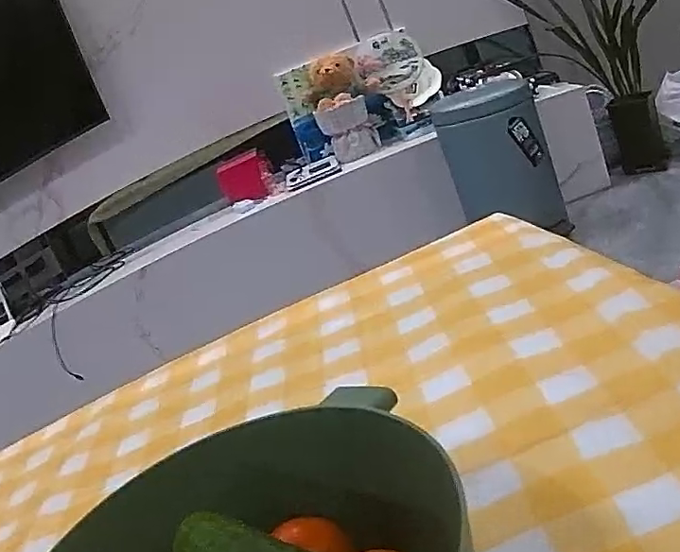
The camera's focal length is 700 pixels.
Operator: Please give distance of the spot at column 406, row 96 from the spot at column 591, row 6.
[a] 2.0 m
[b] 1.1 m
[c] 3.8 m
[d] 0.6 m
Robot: [d]
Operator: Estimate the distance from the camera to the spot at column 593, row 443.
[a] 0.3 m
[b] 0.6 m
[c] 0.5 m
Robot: [a]
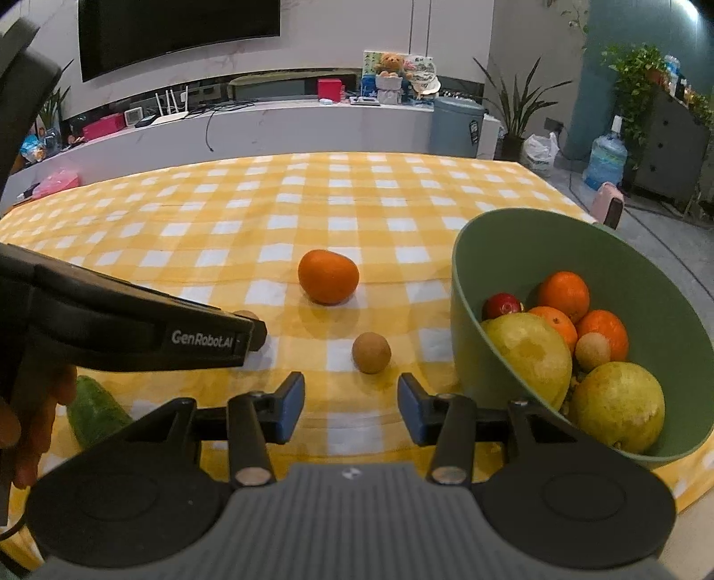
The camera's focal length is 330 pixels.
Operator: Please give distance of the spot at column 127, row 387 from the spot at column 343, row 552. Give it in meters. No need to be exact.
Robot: 0.2 m
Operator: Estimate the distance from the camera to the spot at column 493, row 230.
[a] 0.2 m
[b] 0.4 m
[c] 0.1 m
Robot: [a]
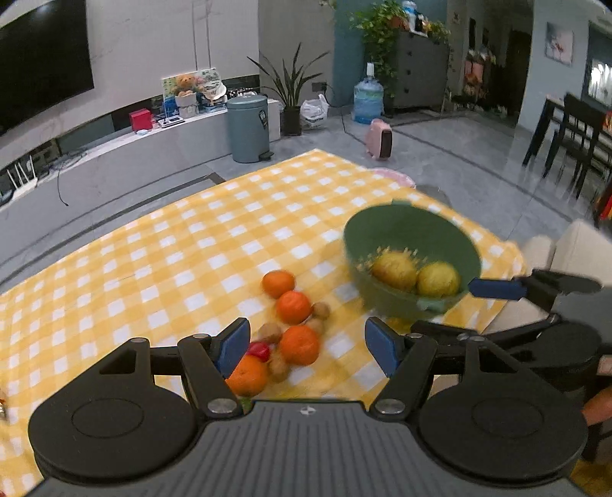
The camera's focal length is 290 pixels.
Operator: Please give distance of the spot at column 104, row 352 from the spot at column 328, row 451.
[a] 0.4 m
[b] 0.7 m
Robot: [a]
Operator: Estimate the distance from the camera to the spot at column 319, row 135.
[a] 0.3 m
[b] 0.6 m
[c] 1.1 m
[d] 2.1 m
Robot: [d]
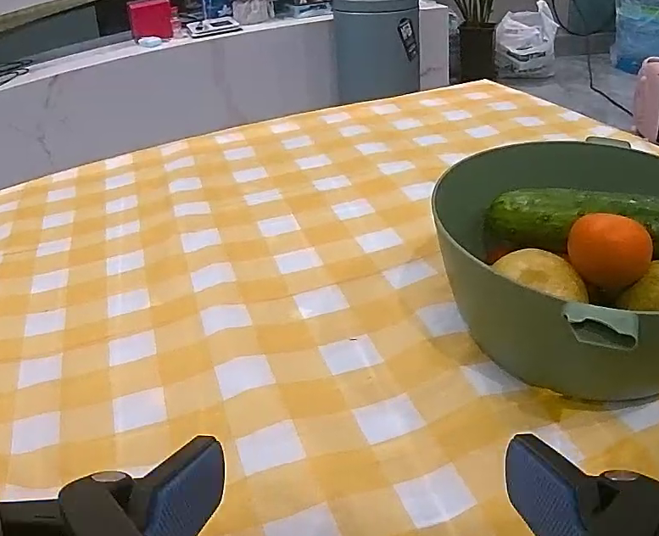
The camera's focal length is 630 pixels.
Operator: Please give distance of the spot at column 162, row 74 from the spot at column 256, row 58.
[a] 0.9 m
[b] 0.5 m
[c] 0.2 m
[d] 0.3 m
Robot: [d]
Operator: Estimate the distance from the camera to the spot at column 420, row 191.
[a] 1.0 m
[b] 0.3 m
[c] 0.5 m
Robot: [c]
